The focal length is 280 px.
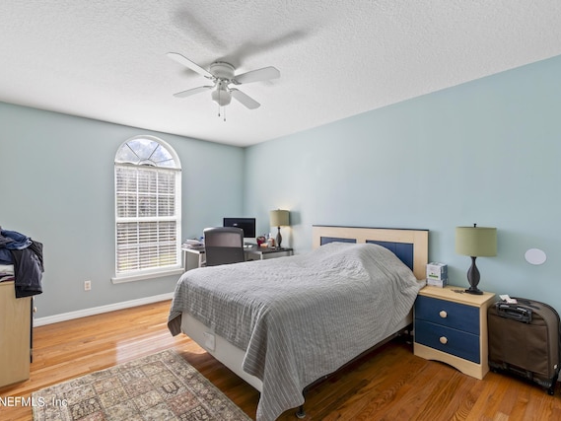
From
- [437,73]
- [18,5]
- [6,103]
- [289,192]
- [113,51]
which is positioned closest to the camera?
[18,5]

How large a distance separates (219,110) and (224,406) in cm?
287

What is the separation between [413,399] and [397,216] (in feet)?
5.75

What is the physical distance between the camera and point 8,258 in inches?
85.0

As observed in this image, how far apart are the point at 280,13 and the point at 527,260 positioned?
267 cm

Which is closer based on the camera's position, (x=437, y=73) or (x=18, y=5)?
(x=18, y=5)

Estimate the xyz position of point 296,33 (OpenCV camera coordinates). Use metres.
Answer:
(0.11, -1.21, 1.89)

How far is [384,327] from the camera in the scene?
7.57ft

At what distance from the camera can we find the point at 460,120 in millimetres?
2694

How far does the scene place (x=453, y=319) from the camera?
2.36m

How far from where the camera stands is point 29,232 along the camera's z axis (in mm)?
3115

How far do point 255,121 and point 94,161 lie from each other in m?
2.18

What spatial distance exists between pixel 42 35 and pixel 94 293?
295 cm

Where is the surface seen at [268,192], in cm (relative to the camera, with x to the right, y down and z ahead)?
(-21, -30, 474)

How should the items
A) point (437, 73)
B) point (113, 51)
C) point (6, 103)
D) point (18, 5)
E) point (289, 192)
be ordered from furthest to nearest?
point (289, 192) → point (6, 103) → point (437, 73) → point (113, 51) → point (18, 5)

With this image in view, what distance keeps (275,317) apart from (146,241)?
3.15 m

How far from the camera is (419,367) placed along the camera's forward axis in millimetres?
2390

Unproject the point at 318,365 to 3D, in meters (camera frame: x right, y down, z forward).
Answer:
(0.24, 0.98, 1.77)

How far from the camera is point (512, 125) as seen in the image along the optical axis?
242 centimetres

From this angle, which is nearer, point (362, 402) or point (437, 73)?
point (362, 402)

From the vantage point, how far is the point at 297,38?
1955 millimetres

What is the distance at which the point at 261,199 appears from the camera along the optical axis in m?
4.87
